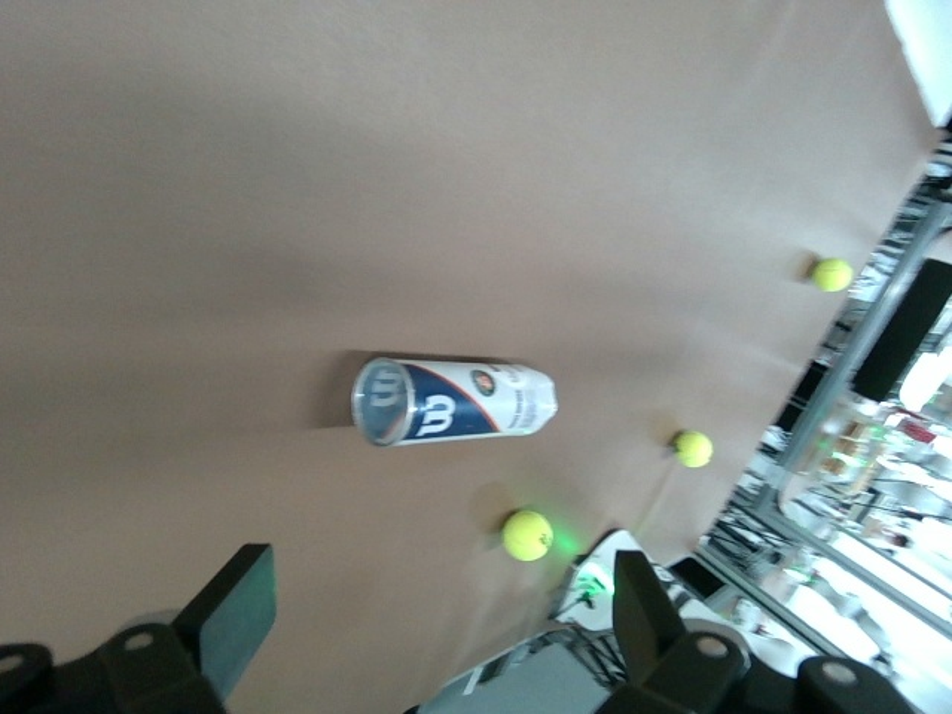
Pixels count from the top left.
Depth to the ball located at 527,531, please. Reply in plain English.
The camera is 779 mm from the ball located at 527,531.
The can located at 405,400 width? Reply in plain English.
The can located at 405,400: about 70 mm.
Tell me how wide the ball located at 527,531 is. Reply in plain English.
About 67 mm across.
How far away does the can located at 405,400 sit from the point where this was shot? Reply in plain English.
Roughly 482 mm from the viewpoint.
